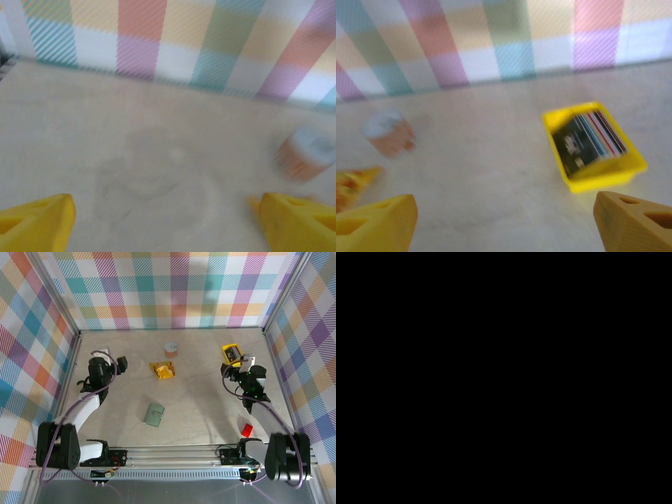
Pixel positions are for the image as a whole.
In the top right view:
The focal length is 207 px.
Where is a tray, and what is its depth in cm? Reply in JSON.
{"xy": [598, 181], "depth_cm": 24.9}
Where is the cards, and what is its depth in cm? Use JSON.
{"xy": [588, 139], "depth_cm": 27.7}
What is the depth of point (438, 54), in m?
0.505
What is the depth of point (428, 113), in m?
0.472
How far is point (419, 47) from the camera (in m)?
0.499
